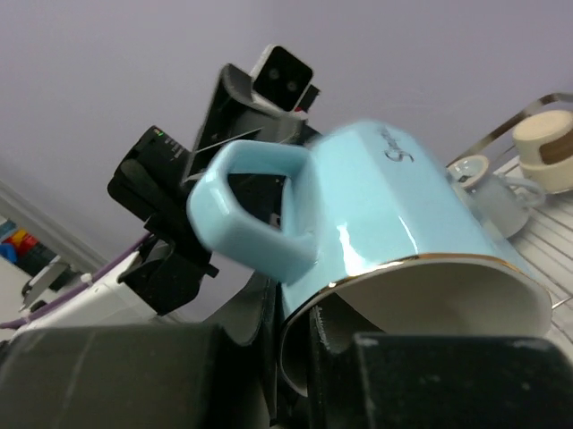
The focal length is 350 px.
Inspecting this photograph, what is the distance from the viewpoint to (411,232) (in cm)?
9.2

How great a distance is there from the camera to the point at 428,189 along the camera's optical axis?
0.109 metres

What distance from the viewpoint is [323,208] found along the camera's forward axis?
0.365 ft

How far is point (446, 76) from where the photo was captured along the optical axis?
0.565 metres

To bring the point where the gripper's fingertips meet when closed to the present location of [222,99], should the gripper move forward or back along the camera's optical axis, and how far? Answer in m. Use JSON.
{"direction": "forward", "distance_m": 0.071}

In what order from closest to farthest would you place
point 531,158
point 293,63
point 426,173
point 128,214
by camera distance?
point 426,173 < point 293,63 < point 531,158 < point 128,214

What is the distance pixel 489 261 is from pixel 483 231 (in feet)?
0.045

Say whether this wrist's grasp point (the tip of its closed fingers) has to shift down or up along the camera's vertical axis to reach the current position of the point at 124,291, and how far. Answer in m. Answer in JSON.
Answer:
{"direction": "down", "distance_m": 0.051}

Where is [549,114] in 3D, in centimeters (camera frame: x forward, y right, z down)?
(43.1, 31.7, -13.1)

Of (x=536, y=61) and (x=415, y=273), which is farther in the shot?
(x=536, y=61)

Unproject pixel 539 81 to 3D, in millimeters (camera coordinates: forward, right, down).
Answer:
(576, 407, -229)

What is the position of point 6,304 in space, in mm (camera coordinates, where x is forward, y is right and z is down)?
(1786, -1473, 434)

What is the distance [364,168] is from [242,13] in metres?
0.496

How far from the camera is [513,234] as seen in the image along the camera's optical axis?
1.565ft

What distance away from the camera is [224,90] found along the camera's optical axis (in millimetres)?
220

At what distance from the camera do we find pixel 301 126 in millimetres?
157

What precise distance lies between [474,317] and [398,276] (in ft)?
0.098

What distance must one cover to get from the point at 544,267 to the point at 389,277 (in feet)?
1.285

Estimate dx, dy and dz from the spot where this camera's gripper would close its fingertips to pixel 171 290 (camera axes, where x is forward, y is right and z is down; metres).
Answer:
(0.180, -0.113, 0.049)

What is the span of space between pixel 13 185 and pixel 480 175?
0.741m

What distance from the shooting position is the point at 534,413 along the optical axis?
2.9 cm

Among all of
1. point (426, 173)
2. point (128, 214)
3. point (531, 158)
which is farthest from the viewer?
point (128, 214)

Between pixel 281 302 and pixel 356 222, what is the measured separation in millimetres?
33

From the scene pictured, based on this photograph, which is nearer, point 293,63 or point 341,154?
point 341,154

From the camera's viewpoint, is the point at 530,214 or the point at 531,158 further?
the point at 530,214

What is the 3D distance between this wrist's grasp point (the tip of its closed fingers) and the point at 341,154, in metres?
0.051

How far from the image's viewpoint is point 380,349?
0.036 meters
